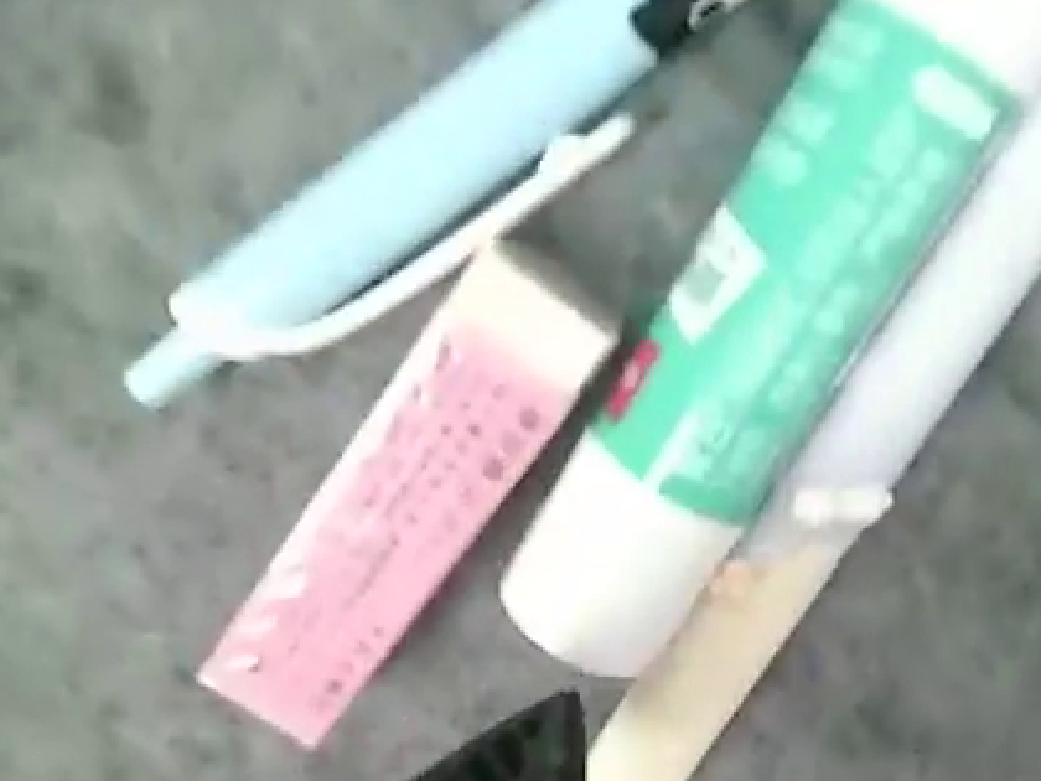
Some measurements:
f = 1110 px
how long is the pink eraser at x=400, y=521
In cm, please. It's about 5.9 centimetres long.
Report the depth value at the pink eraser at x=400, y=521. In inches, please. Roughly 4.8 inches from the viewpoint.
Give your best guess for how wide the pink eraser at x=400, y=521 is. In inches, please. About 0.6 inches across.
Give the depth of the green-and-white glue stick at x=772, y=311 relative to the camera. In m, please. Looks like 0.110 metres.
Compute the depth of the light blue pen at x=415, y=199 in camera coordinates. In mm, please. 118 millimetres.
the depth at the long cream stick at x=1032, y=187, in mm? Approximately 111 millimetres.
